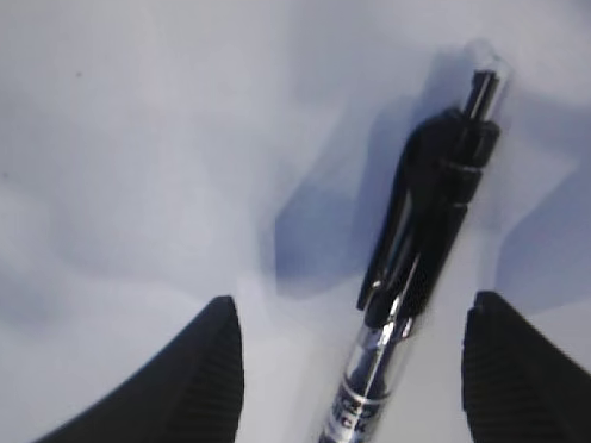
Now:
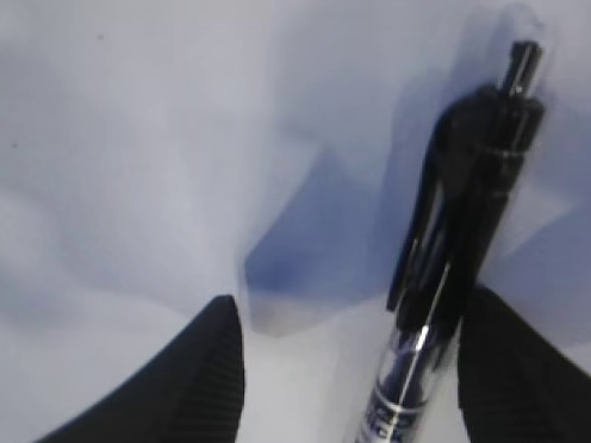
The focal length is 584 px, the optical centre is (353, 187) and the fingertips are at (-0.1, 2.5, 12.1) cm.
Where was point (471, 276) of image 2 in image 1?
[433, 276]
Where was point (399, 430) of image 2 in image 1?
[363, 420]
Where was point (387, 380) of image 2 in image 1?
[354, 373]
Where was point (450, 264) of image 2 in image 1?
[416, 267]
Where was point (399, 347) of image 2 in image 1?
[367, 342]
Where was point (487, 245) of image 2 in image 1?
[449, 249]
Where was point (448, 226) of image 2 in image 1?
[415, 232]
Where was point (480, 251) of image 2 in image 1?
[443, 254]
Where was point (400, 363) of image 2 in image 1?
[367, 358]
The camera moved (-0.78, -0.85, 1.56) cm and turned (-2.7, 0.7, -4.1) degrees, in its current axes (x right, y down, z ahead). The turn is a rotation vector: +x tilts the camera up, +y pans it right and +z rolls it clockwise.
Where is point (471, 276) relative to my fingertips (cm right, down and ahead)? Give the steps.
Same point in image 1: (433, 276)
Lens distortion: small
Without the rotation = (433, 276) rotated by (2.7, -0.7, 4.1) degrees = (420, 253)
Disparity in x = 420 - 471 = -51 px
Pixels from centre = 420 - 353 = 67 px
Depth = (focal length * move right - pixels from centre * move ahead) / disparity = (584 * (-0.78) - 67 * 1.56) / (-51) = (-455.52 - 104.52) / (-51) = -560.04 / (-51) = 11.0 cm
Right of the camera = (x - centre x) * depth / focal length = (471 - 353) * 11.0 / 584 = 2.2 cm
Down from the camera = (y - centre y) * depth / focal length = (276 - 187) * 11.0 / 584 = 1.7 cm
Offset = (right, down, depth) - fingertips = (2.2, 1.7, 11.0) - (-0.1, 2.5, 12.1) = (2.3, -0.8, -1.1) cm
Would the fingertips close on that exact spot? maybe
